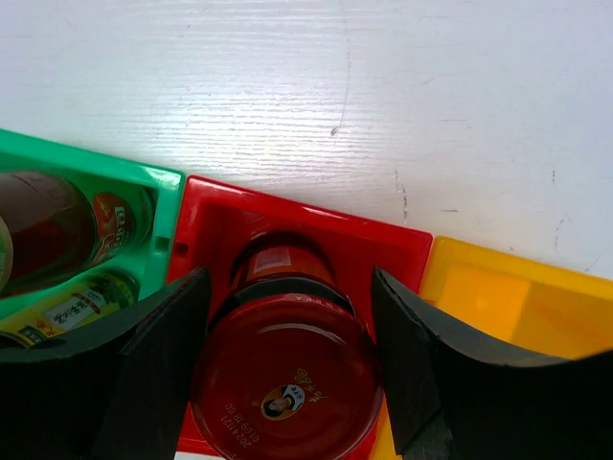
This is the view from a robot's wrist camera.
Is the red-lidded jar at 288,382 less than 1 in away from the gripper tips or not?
no

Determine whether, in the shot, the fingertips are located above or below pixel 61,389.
above

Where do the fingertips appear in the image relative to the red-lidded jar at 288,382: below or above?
above

